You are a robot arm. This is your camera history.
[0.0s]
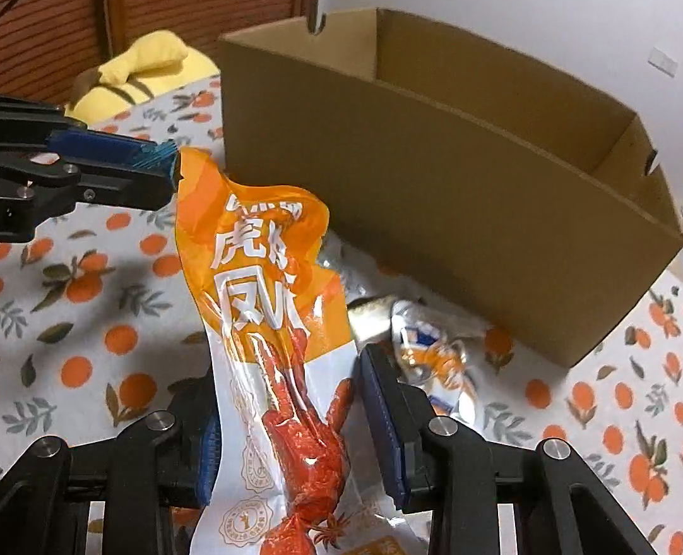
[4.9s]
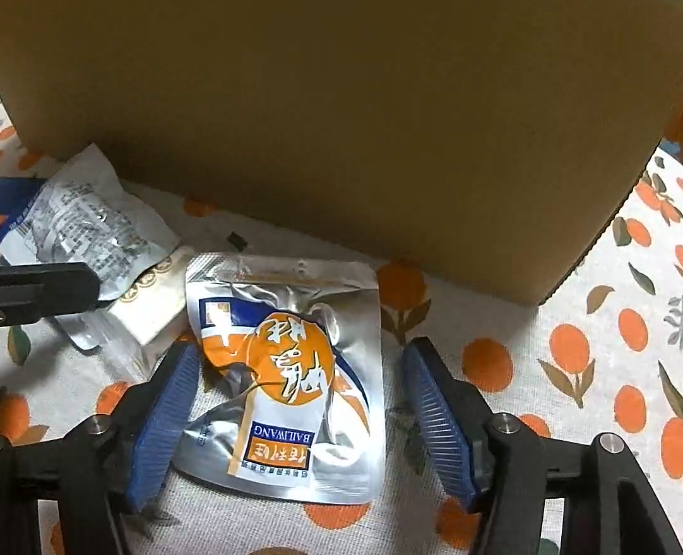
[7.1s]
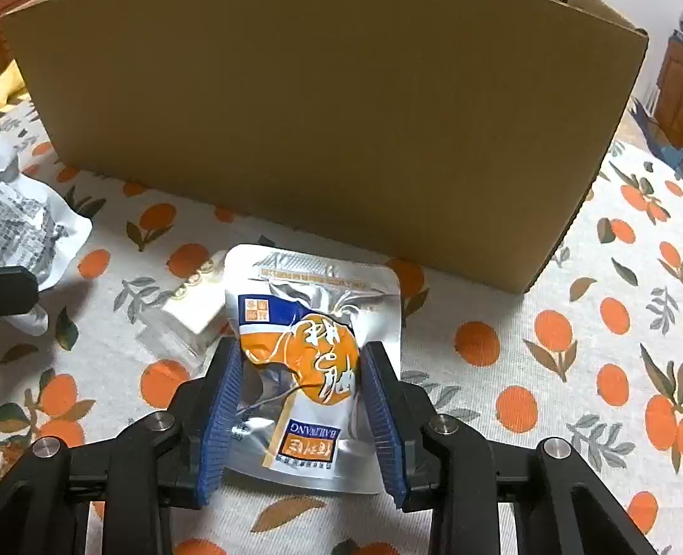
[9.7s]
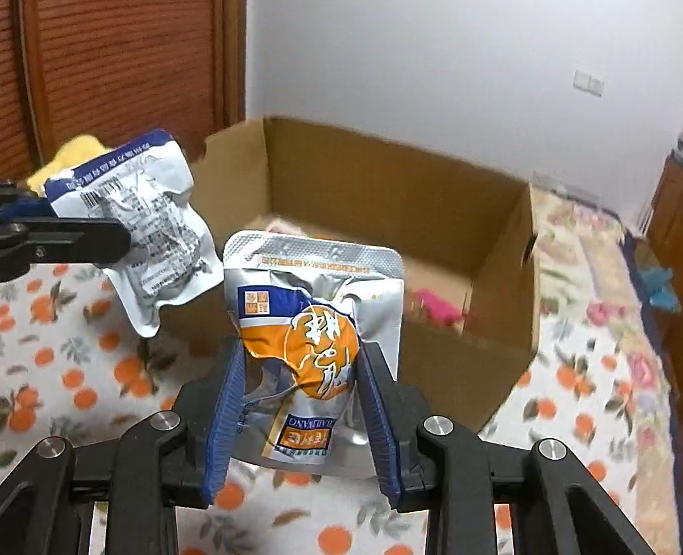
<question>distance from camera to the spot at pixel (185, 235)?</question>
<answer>16.7 centimetres from the camera.</answer>
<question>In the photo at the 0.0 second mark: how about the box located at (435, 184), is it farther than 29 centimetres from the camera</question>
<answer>No.</answer>
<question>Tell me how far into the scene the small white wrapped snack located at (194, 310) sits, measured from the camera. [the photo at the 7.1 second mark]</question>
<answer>14.1 centimetres, roughly.</answer>
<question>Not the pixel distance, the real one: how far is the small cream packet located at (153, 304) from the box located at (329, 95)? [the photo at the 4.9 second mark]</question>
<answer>Around 8.6 centimetres.</answer>
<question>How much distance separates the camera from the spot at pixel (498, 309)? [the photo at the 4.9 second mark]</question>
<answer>Maybe 14.3 centimetres.</answer>
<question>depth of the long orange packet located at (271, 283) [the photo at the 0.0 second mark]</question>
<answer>That's 11.3 centimetres.</answer>
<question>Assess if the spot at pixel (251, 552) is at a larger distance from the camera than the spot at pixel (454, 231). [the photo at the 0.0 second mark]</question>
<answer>No.</answer>
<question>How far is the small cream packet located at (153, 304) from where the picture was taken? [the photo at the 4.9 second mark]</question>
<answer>11.8 centimetres.</answer>
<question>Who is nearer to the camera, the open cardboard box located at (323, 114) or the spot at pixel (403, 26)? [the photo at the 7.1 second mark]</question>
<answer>The spot at pixel (403, 26) is closer.</answer>
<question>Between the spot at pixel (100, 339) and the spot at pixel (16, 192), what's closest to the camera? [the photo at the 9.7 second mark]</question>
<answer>The spot at pixel (16, 192), by the look of it.</answer>
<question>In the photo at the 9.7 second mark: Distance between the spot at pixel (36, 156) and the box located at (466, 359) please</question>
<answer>They're about 96.3 centimetres apart.</answer>
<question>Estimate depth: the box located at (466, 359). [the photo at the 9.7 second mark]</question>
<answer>18.8 centimetres or so.</answer>
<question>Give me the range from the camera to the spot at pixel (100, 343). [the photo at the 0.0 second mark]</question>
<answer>Depth: 19.5 centimetres.</answer>
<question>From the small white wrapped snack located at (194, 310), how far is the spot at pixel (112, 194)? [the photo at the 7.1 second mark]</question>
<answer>My estimate is 11.7 centimetres.</answer>
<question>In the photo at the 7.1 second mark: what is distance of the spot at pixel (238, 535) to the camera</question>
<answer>Maybe 10.5 centimetres.</answer>
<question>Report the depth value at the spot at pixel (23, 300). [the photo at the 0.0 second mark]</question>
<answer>20.0 centimetres, roughly.</answer>
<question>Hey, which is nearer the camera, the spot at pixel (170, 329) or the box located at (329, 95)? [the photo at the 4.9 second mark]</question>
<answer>The box located at (329, 95) is nearer the lens.</answer>
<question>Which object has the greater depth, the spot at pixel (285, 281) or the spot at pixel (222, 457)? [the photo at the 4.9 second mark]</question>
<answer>I'd go with the spot at pixel (285, 281).</answer>
